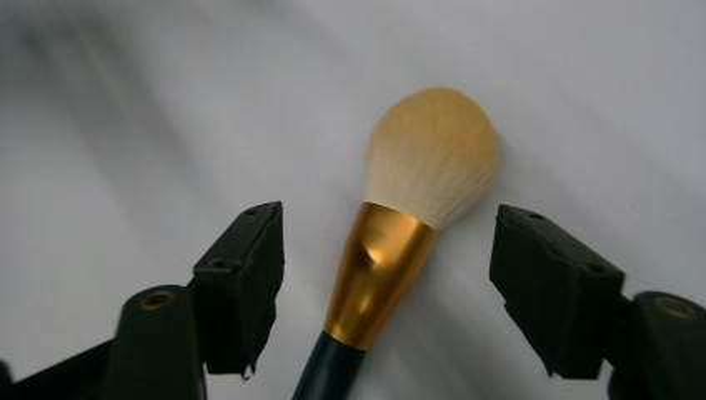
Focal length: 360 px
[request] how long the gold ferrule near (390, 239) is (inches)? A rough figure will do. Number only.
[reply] 2
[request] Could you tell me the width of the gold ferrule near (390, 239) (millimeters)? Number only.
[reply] 24
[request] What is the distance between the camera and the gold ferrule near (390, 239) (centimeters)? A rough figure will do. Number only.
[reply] 12
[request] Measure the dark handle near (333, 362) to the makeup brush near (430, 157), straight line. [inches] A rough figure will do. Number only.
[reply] 3
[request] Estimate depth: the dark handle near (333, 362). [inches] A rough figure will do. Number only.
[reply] 5
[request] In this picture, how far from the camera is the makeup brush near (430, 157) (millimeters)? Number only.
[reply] 119
